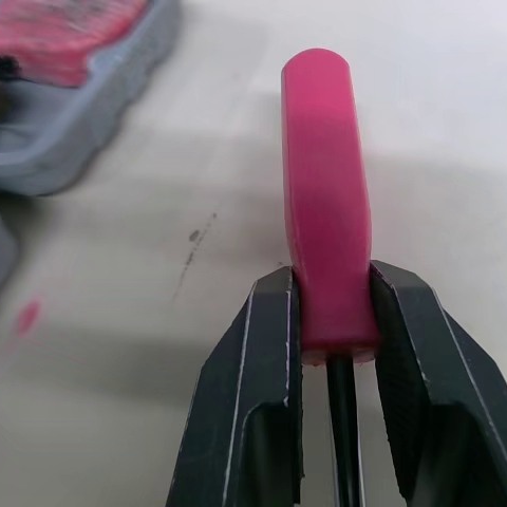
> Is the pliers at (337, 311) located up or down from the red bit holder at (325, 185), as seen in the picture?
down
> Is the red bit holder at (325, 185) narrow enough for the fingers, given they open to 0.81 cm? Return a boolean.
False
